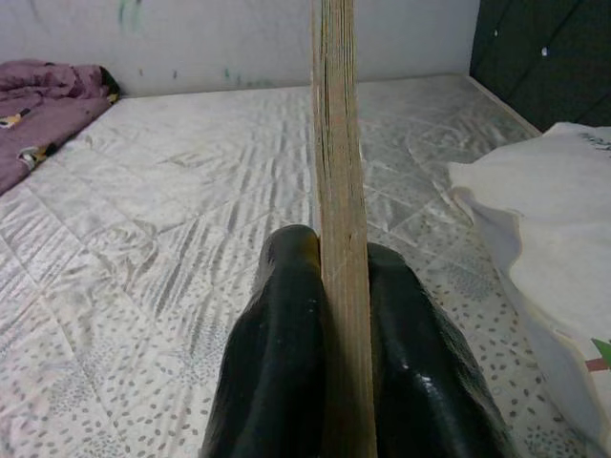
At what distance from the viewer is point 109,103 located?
4.392 feet

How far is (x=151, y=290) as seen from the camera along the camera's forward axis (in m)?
0.60

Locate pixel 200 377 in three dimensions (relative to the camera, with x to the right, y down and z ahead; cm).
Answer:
(-13.1, 18.3, 47.2)

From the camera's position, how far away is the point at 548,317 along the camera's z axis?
0.42m

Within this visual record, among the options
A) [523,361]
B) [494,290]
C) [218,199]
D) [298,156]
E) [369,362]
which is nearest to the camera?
[369,362]

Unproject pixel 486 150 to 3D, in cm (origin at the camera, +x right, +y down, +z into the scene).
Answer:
(42.0, -18.1, 90.6)

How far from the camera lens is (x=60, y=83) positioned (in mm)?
1325

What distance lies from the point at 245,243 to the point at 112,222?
0.957 feet

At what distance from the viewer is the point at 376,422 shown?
6.3 centimetres

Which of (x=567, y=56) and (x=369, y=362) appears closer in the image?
(x=369, y=362)

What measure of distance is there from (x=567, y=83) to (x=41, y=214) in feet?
3.81

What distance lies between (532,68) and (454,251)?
0.64 metres

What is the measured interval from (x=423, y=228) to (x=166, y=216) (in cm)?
49.0

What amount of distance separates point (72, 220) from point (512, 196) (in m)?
0.80

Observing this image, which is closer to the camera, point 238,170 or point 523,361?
point 523,361

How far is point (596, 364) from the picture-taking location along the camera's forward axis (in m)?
0.36

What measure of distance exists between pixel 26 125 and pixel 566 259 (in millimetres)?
1397

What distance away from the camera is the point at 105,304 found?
22.94 inches

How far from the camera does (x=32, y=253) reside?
0.70m

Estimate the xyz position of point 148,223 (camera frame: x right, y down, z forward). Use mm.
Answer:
(-307, -7, 749)

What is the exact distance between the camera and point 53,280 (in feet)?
2.10

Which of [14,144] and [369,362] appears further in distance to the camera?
[14,144]

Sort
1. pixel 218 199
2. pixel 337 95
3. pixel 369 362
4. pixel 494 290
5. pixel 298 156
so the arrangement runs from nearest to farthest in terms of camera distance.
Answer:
pixel 369 362
pixel 337 95
pixel 494 290
pixel 218 199
pixel 298 156
